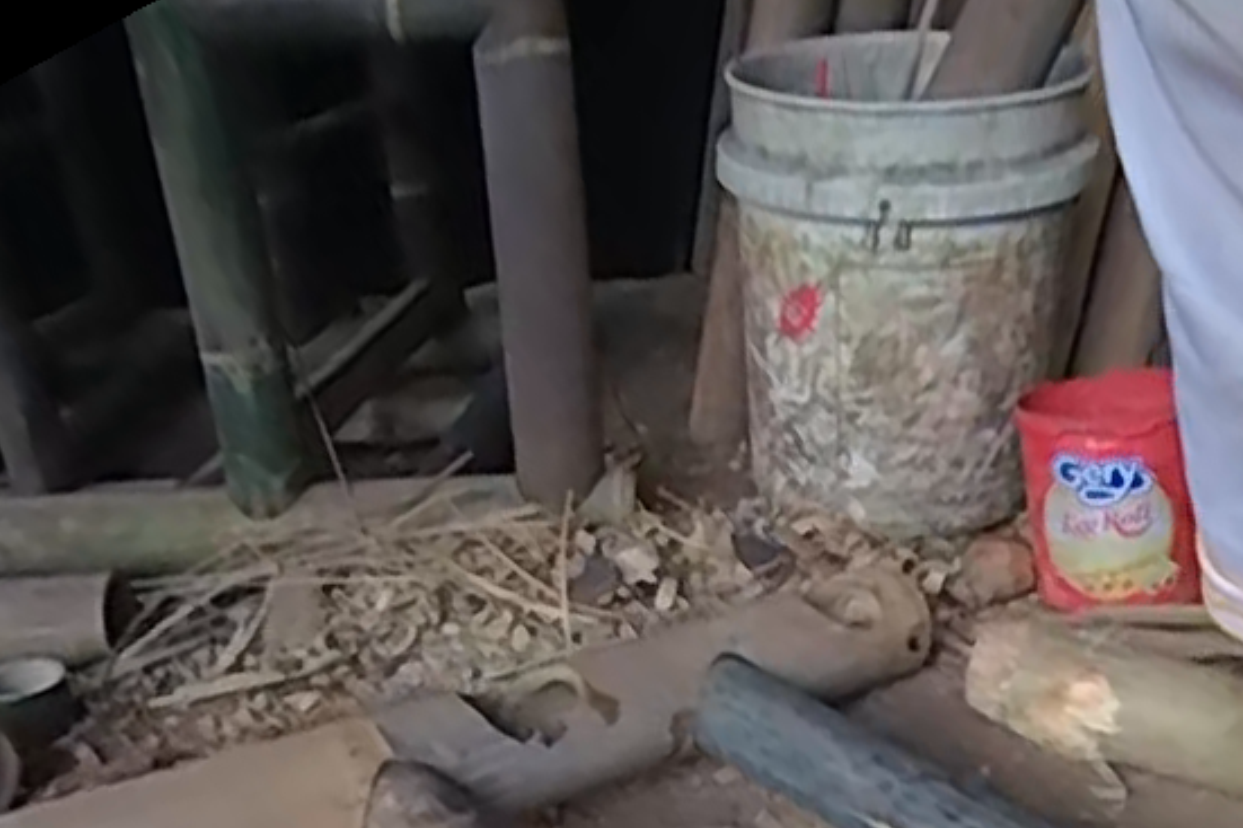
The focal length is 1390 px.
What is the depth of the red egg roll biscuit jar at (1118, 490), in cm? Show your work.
Opposite edges: (1092, 375), (1121, 606)
Physical size ≈ 17.6 cm
Size in the image = √((1121 − 1092)² + (606 − 375)²) = 233 px
Depth = focal length × physical size ÷ size in the image = 1390 × 17.6 ÷ 233 = 105.0 cm
